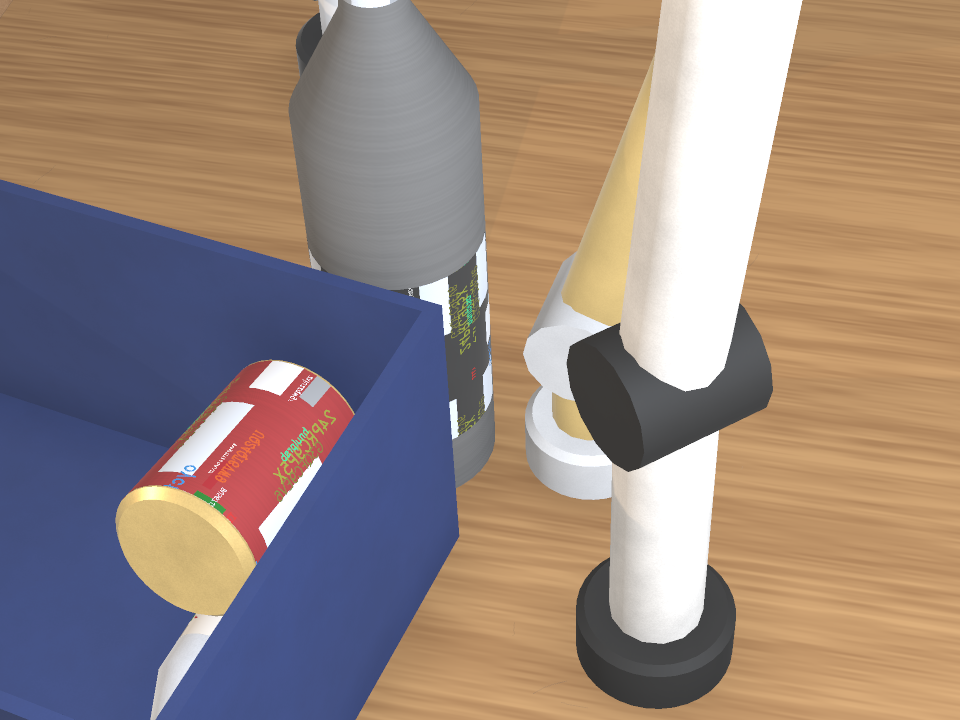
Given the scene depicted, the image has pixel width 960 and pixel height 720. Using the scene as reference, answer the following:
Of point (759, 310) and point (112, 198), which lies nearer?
point (759, 310)

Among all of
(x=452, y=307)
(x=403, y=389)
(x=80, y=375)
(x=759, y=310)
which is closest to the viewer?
(x=403, y=389)

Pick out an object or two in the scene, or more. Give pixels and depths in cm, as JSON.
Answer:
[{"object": "can", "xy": [230, 484], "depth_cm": 78.5}]

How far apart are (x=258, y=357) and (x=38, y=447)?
17.4 centimetres

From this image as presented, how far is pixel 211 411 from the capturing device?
829mm

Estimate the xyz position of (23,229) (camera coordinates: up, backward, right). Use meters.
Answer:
(0.066, -0.898, -0.231)

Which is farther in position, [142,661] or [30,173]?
[30,173]

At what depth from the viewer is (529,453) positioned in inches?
37.57

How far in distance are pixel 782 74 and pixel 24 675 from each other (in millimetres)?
504

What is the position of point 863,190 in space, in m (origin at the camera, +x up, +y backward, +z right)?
(0.106, -1.115, 0.240)

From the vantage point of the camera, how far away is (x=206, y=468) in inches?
31.04

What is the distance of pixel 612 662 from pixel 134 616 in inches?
9.74

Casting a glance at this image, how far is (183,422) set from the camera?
959 mm

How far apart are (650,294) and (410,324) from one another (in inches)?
6.93

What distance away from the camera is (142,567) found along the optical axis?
31.94 inches

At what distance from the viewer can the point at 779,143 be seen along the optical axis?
45.27 inches

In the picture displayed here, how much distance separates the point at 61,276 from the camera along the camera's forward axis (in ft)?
2.994

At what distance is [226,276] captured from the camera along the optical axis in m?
0.855
